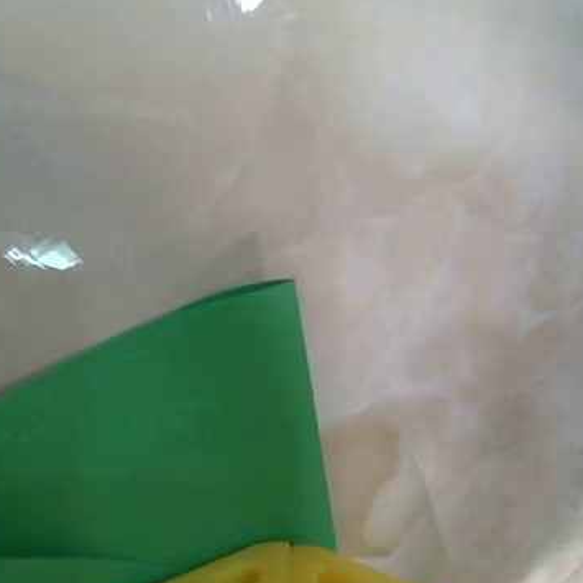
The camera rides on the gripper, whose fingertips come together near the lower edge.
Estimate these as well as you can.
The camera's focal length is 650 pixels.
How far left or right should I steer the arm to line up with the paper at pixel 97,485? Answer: Looks like 2.1 centimeters left.
